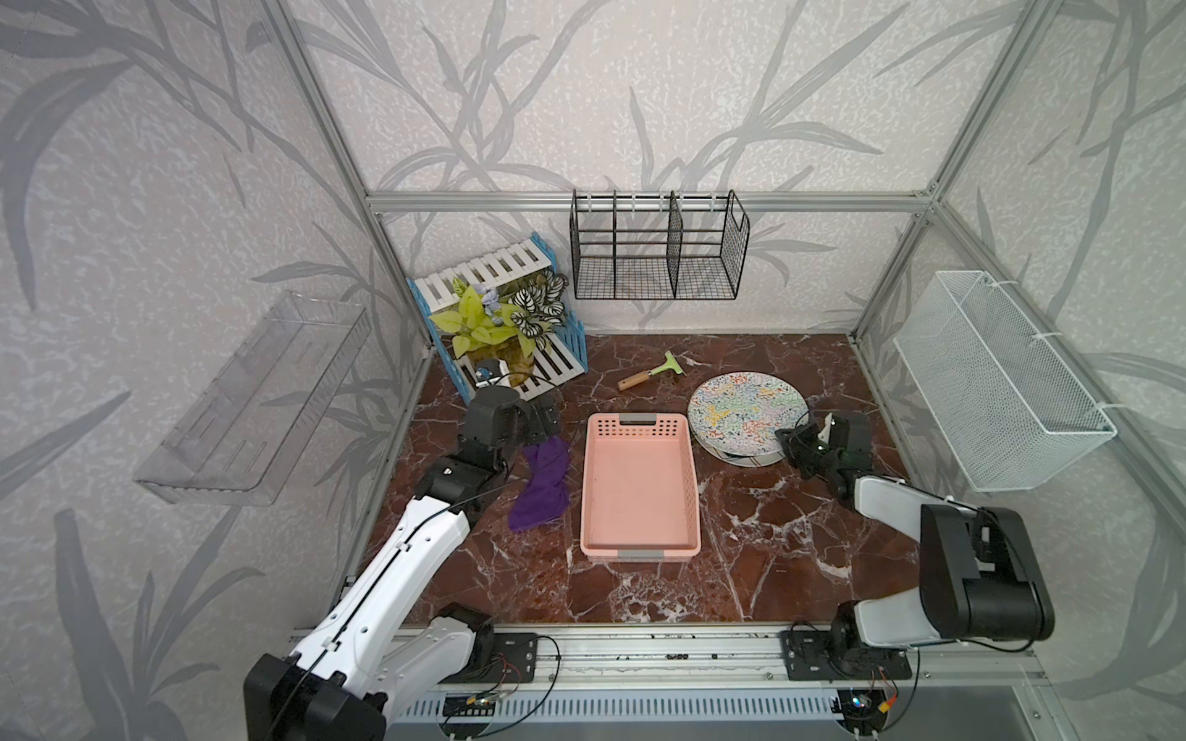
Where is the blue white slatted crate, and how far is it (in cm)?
(430, 291), 92.6 cm
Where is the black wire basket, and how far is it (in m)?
(622, 246), 1.062 m
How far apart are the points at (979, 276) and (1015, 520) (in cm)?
52.2
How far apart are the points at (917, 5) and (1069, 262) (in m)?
0.47
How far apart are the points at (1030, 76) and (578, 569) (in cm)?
115.0
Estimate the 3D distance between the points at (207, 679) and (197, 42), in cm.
86.0
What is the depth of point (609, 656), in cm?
76.5
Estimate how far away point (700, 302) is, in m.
1.21
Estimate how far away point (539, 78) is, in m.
0.81
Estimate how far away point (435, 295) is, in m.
0.92
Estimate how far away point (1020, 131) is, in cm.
77.4
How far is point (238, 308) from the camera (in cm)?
67.6
